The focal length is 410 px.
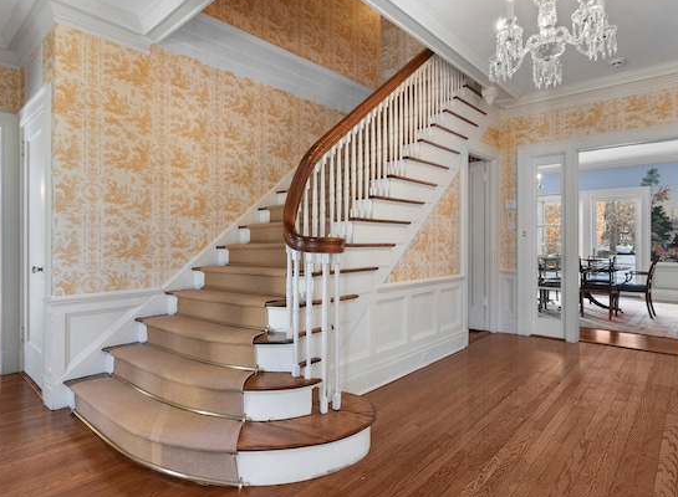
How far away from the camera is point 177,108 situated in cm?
359

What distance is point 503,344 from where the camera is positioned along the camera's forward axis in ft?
15.5

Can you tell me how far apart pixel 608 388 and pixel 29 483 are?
3.92 metres

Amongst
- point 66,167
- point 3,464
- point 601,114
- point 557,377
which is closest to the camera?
point 3,464

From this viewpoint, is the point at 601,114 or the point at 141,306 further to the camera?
the point at 601,114

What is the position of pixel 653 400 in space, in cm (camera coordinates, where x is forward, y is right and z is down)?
(303, 235, 114)

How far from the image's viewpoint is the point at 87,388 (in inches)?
114

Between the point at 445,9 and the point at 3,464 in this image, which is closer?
the point at 3,464

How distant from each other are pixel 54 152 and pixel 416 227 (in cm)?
297

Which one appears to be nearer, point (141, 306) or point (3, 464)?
point (3, 464)

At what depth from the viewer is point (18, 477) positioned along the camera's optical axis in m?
2.15

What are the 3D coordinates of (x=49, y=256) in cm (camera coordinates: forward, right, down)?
(299, -207, 6)

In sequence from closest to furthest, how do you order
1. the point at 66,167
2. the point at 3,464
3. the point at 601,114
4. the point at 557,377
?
the point at 3,464
the point at 66,167
the point at 557,377
the point at 601,114

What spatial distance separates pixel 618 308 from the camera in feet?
22.4

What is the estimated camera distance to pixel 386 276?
3516 millimetres

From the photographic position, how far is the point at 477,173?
5430 mm

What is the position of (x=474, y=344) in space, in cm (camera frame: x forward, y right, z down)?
(474, 158, 111)

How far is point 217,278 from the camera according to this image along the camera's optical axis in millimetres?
3583

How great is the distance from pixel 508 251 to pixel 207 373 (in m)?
4.16

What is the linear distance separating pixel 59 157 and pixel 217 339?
1.77 meters

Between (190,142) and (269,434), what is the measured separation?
104 inches

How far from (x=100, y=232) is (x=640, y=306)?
29.3 ft

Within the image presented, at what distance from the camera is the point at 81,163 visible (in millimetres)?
3080
